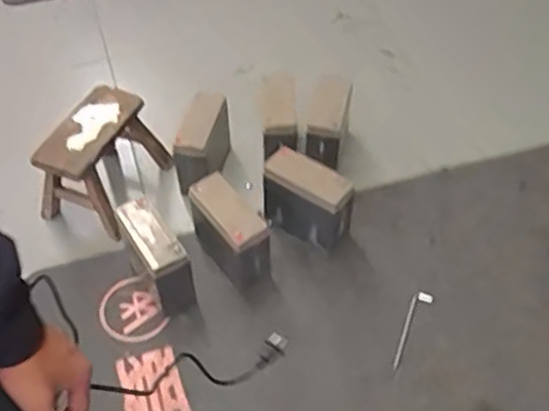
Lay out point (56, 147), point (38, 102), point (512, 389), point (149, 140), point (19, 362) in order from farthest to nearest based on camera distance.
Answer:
1. point (38, 102)
2. point (149, 140)
3. point (56, 147)
4. point (512, 389)
5. point (19, 362)

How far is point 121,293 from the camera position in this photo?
139.9cm

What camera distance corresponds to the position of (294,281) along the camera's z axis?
1.438 metres

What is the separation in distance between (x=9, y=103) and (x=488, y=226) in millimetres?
1638

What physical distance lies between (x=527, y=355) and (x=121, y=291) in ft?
2.717

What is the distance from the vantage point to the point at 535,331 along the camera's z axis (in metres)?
1.330

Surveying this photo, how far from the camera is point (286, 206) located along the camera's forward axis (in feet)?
4.932

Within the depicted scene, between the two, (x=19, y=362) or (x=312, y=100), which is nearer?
(x=19, y=362)

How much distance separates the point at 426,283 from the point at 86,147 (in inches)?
30.92

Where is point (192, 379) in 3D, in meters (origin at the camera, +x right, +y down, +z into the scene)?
(-0.161, 0.341, 1.283)

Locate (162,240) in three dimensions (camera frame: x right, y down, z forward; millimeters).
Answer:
(-217, 68, 1271)

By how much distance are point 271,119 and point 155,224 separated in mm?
444

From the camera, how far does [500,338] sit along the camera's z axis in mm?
1325

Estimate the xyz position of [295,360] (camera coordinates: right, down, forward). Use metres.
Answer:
(0.041, 0.309, 1.321)

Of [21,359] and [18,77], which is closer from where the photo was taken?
[21,359]

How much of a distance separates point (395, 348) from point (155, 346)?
483mm

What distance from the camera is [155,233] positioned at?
1255mm

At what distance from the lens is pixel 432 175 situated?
1.678m

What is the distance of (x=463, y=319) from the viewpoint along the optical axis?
53.13 inches

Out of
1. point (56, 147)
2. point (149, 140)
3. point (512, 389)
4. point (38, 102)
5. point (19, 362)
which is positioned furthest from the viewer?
point (38, 102)

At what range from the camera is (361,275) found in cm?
142.9

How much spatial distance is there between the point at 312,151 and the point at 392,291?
366 millimetres

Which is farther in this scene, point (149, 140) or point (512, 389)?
point (149, 140)
